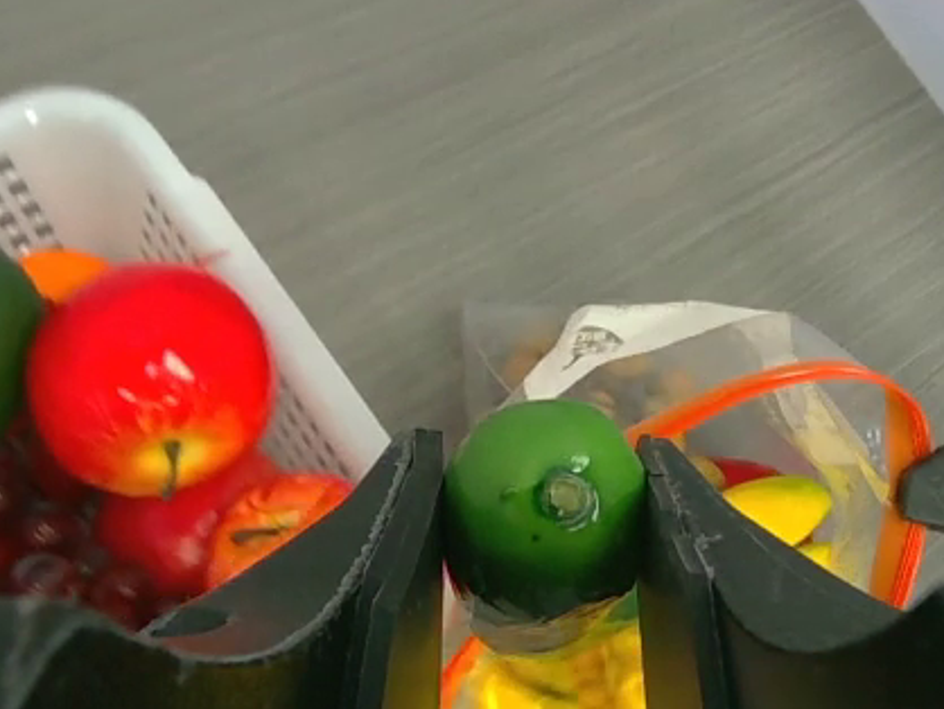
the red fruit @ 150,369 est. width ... 7cm
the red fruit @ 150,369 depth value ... 28cm
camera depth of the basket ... 35cm
